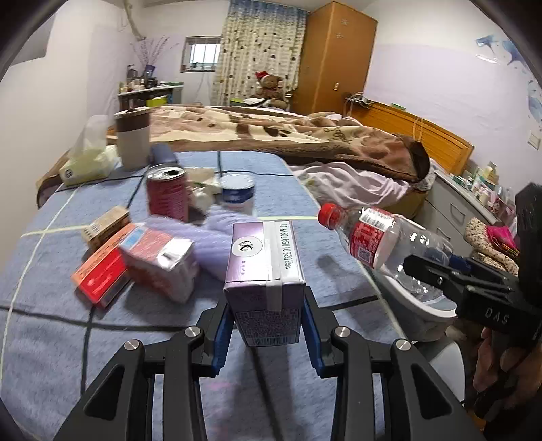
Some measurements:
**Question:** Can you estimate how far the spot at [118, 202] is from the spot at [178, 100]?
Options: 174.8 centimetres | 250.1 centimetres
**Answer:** 250.1 centimetres

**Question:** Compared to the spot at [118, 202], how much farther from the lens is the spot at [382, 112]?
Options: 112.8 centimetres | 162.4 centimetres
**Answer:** 112.8 centimetres

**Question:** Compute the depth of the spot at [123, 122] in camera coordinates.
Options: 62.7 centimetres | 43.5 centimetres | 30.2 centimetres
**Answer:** 30.2 centimetres

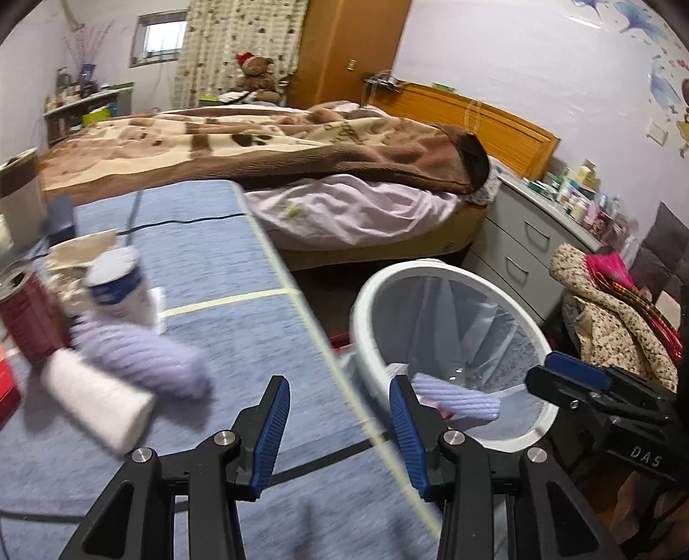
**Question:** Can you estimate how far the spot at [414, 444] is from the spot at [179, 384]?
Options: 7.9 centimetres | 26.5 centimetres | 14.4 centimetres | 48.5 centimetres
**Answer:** 14.4 centimetres

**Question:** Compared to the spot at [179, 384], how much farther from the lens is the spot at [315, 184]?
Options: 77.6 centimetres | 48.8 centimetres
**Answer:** 48.8 centimetres

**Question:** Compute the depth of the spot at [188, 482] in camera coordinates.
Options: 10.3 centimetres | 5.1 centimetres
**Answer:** 5.1 centimetres

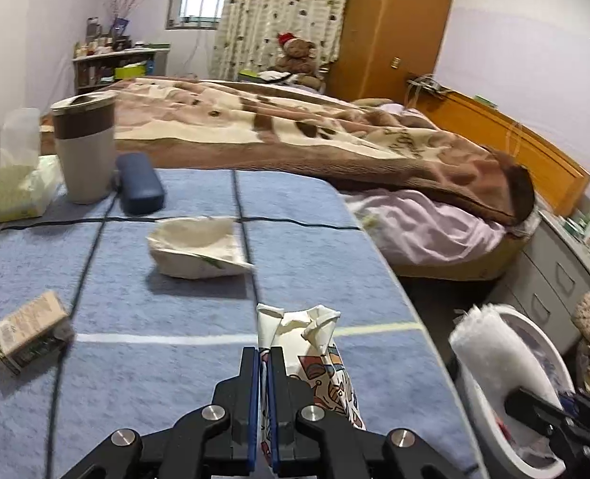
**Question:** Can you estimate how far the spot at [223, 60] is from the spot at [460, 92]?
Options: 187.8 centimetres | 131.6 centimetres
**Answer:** 187.8 centimetres

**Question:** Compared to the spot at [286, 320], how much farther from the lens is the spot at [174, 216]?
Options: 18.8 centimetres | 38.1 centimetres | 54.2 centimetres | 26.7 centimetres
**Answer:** 18.8 centimetres

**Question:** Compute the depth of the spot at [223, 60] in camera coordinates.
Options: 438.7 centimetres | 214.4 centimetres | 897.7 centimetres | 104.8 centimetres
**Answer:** 214.4 centimetres

